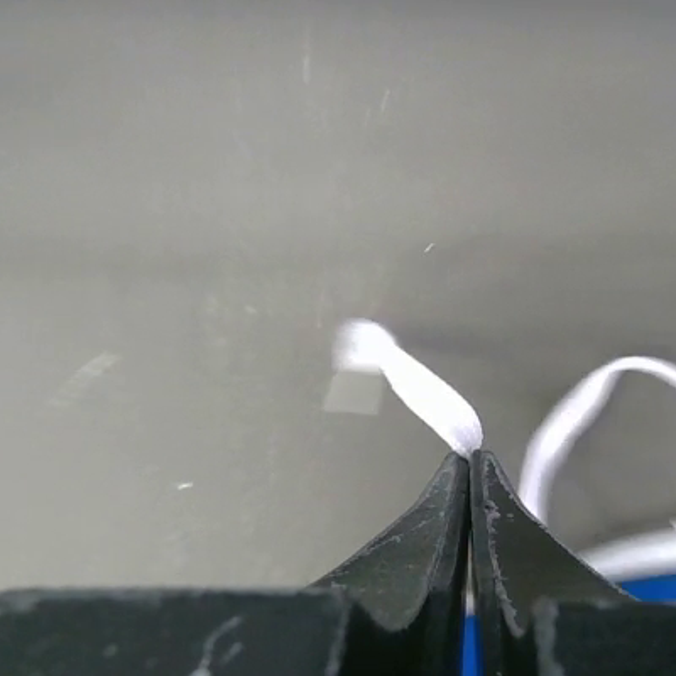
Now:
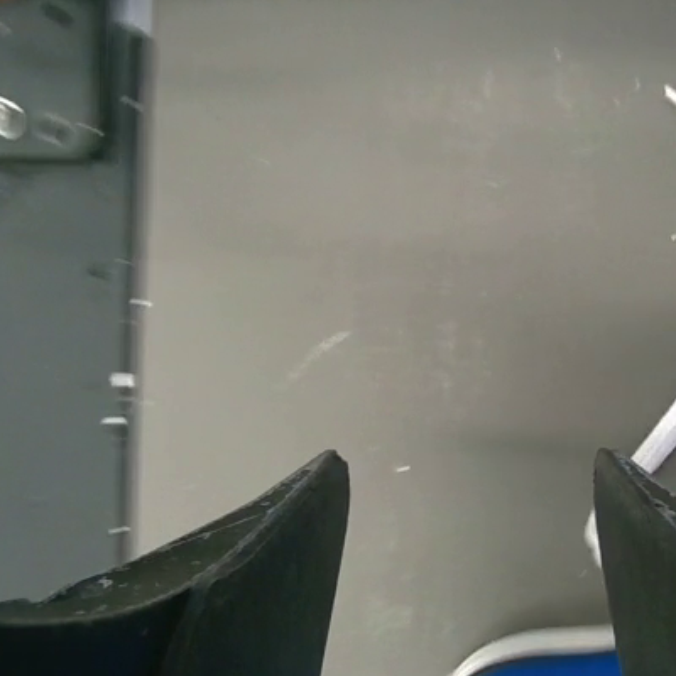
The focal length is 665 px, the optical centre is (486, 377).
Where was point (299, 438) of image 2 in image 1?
[72, 466]
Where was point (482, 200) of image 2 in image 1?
[239, 218]
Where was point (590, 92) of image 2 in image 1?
[337, 110]
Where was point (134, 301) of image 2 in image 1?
out of view
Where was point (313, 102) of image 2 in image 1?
[50, 120]
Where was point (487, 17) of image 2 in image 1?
[228, 35]
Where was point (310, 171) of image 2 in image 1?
[54, 193]
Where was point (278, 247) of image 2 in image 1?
[27, 273]
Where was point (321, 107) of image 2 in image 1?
[60, 126]
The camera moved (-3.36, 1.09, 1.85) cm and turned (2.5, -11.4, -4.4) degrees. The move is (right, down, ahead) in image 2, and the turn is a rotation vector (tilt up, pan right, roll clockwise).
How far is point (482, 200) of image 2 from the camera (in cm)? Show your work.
Same point in image 1: (239, 218)
Lens distortion: small
With the camera's turn undone = (239, 218) rotated by (-2.5, 11.4, 4.4) degrees = (393, 243)
Parallax in x = 393 - 482 = -89 px
Pixels from centre = 393 - 486 = -93 px
Depth = (focal length * move right - pixels from centre * move ahead) / parallax = (665 * (-3.36) - (-93) * 1.85) / (-89) = (-2234.4 - (-172.05)) / (-89) = -2062.35 / (-89) = 23.2 cm
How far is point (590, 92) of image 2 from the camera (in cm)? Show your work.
Same point in image 1: (337, 110)
Lens distortion: small
With the camera's turn undone = (337, 110) rotated by (-2.5, 11.4, 4.4) degrees = (492, 143)
Parallax in x = 492 - 590 = -98 px
Pixels from centre = 492 - 486 = 6 px
Depth = (focal length * move right - pixels from centre * move ahead) / parallax = (665 * (-3.36) - 6 * 1.85) / (-98) = (-2234.4 - 11.1) / (-98) = -2245.5 / (-98) = 22.9 cm
